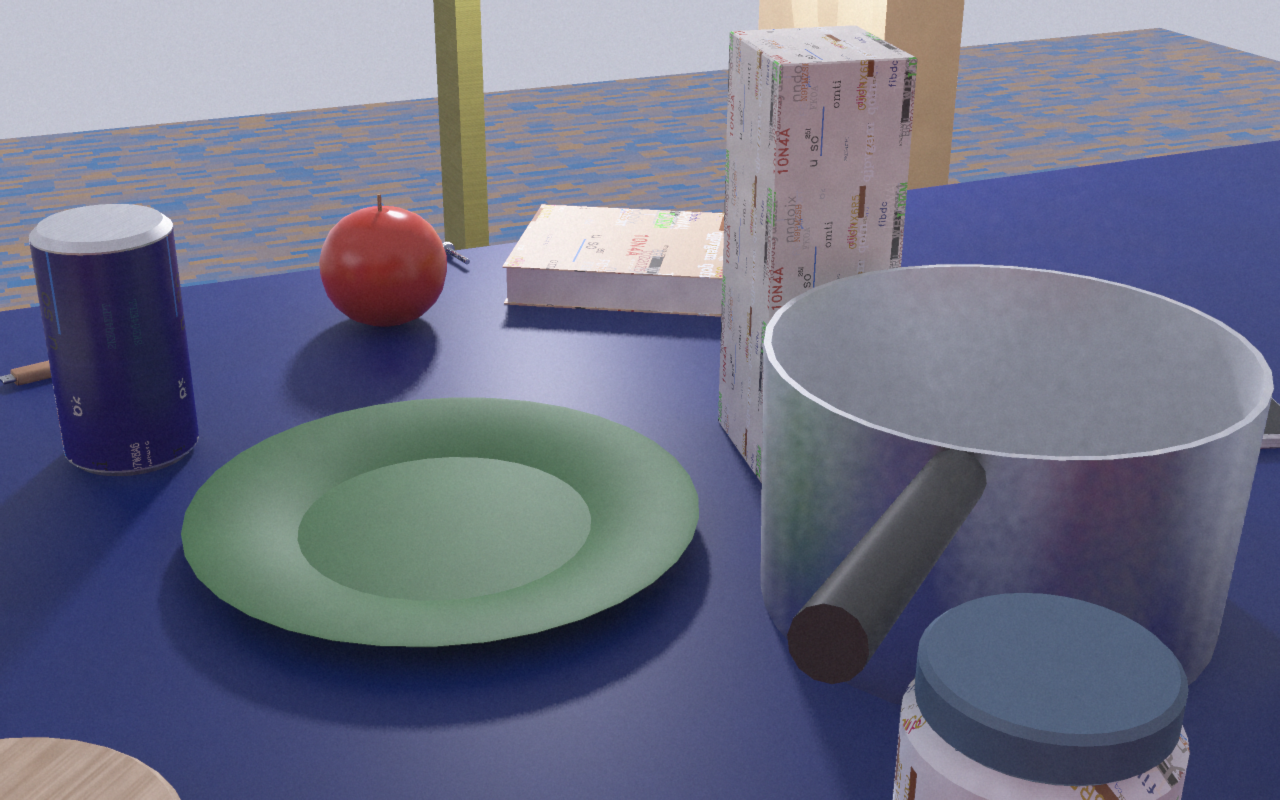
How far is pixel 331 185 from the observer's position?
4.410 metres

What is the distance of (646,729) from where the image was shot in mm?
593

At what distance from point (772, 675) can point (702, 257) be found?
0.423 m

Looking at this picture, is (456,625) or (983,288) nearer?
(456,625)

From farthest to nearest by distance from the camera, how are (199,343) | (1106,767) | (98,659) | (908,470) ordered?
1. (199,343)
2. (98,659)
3. (908,470)
4. (1106,767)

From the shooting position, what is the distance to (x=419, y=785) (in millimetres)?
563

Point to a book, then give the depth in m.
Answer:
(619, 261), 0.991 m

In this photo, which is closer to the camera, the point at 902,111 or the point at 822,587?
the point at 822,587

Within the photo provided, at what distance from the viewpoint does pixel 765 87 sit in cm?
70.8

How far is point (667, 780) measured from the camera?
0.566 m

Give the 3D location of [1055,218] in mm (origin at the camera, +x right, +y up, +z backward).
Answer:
(306, 134, -1156)

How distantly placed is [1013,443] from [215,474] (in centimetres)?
38.2

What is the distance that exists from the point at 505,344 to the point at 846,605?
1.813 ft

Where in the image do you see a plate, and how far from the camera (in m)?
(440, 521), 0.730 m

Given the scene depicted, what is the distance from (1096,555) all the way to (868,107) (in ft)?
0.795

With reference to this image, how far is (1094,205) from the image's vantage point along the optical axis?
3.889 feet

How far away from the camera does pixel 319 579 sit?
2.228ft

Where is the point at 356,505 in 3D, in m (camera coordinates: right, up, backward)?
(-0.134, -0.050, -0.743)

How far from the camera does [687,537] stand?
0.697 metres
